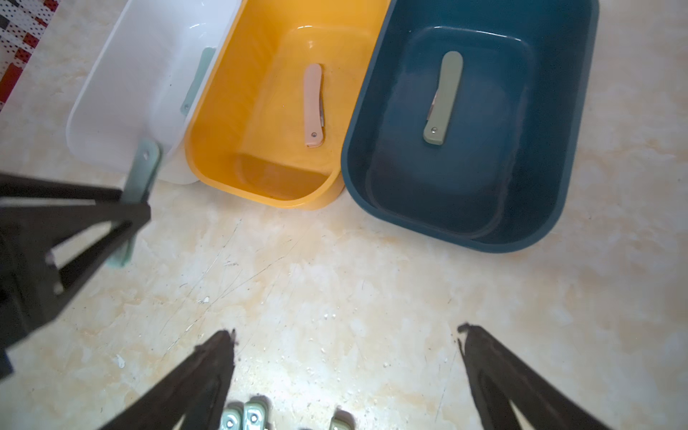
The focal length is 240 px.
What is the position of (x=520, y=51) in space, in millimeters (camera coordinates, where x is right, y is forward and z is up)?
(192, 262, 163)

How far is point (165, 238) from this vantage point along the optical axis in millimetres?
297

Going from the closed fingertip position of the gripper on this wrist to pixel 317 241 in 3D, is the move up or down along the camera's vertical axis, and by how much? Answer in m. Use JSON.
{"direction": "up", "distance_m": 0.022}

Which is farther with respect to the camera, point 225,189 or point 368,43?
point 368,43

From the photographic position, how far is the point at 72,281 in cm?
14.5

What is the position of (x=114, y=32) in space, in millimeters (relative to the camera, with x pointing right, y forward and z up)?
(-278, 291, 204)

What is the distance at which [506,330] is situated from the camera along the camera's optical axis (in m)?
0.21

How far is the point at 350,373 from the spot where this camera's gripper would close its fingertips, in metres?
0.16

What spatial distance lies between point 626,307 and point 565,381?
7.8cm

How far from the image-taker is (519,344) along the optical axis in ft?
0.69

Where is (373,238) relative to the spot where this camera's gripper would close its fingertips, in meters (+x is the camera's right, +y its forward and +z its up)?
(0.030, 0.157, 0.025)

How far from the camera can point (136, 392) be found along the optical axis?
26.1 cm

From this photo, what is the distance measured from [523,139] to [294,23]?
0.975 ft

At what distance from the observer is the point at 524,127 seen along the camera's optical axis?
0.791 ft

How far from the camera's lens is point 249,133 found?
30.2 centimetres

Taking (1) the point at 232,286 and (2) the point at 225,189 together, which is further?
(1) the point at 232,286

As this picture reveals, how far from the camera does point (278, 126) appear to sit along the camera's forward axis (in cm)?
29.8

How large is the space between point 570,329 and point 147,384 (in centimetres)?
41.9

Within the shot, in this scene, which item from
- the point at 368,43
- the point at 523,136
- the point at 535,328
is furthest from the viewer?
the point at 368,43

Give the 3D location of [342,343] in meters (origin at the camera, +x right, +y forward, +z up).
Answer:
(-0.002, 0.236, -0.119)

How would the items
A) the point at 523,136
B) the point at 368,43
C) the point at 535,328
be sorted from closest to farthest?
the point at 535,328, the point at 523,136, the point at 368,43

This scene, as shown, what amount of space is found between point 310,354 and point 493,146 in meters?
0.27

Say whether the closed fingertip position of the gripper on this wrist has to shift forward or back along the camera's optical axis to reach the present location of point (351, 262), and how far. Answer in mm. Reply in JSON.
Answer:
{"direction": "forward", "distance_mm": 156}

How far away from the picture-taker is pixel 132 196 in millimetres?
186

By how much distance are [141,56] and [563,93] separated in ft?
1.57

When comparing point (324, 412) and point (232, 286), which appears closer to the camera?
point (324, 412)
